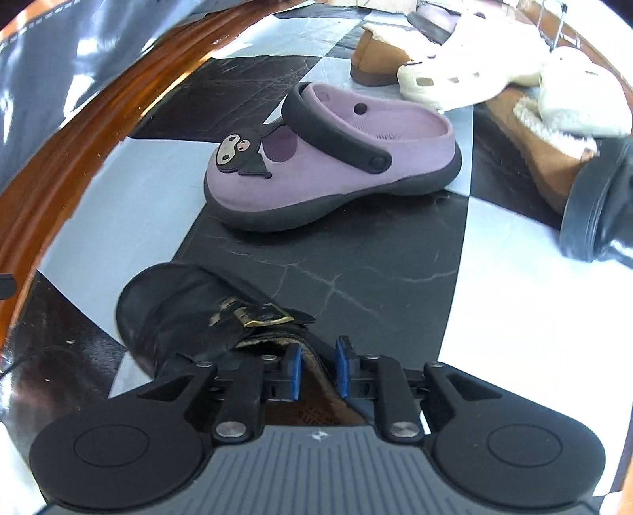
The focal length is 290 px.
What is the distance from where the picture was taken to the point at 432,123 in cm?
26.5

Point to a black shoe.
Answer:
(601,205)

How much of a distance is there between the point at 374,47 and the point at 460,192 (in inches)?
9.36

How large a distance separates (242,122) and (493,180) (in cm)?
33.5

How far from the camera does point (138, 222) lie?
1.010 ft

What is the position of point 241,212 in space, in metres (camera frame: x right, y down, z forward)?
(-0.071, -0.056, 0.262)

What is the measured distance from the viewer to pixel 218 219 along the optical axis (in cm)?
29.6

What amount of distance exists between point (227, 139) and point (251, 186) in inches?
2.75

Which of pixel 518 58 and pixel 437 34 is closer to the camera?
pixel 518 58

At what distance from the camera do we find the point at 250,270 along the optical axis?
0.27 m

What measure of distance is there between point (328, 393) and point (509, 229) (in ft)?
0.87

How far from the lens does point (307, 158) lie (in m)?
0.24

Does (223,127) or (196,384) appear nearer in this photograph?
(196,384)

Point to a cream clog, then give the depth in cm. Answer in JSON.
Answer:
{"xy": [466, 75], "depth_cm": 26.7}

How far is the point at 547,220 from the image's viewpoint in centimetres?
26.2

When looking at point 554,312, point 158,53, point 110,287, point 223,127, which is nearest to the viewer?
point 554,312

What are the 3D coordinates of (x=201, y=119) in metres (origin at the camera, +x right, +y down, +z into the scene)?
(-0.176, -0.233, 0.379)

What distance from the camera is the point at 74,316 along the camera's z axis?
0.26 metres

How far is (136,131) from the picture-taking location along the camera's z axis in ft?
1.29
